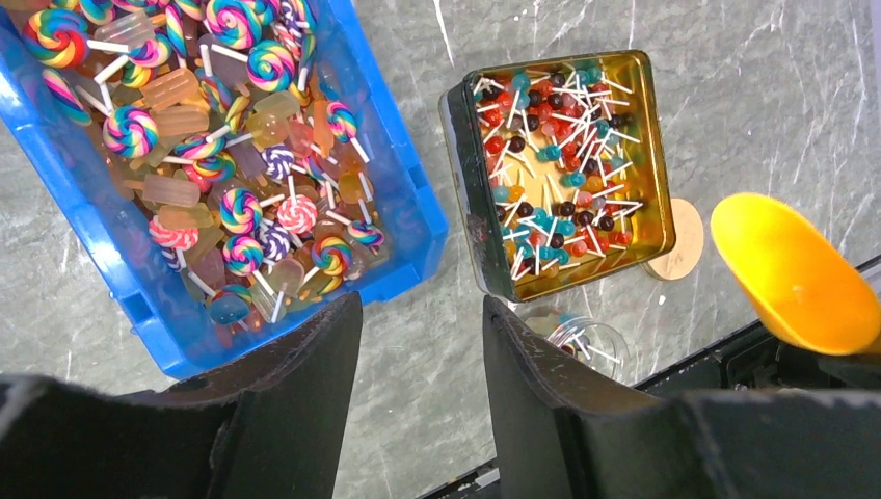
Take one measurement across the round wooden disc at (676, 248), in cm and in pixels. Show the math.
True size ≈ 8.1 cm
Edge pixels: (663, 279), (695, 207)
Size in the image = √((695 − 663)² + (279 − 207)²) = 79 px
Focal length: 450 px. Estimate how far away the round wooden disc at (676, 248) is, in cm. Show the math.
Distance from the camera = focal length × true size / size in the image = 450 × 8.1 / 79 = 46.1 cm
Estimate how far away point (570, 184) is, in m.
0.40
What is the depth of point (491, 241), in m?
0.34
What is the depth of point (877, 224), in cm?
59.9
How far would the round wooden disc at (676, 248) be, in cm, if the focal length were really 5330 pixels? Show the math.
Distance from the camera = focal length × true size / size in the image = 5330 × 8.1 / 79 = 546.5 cm
